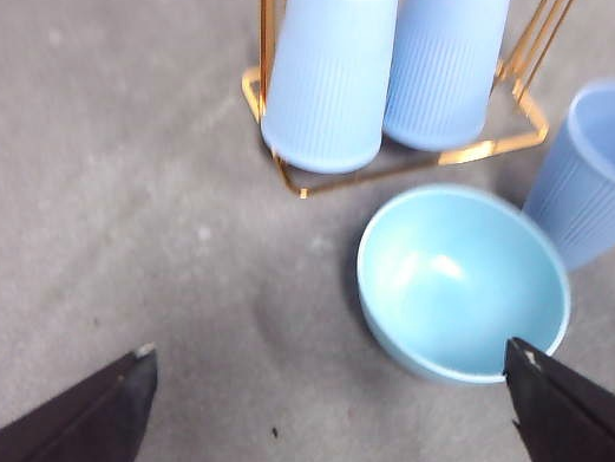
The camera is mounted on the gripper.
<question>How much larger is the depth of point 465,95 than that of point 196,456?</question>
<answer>5.2 cm</answer>
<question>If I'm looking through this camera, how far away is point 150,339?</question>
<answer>32.1 cm</answer>
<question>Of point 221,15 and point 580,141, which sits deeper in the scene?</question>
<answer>Point 221,15</answer>
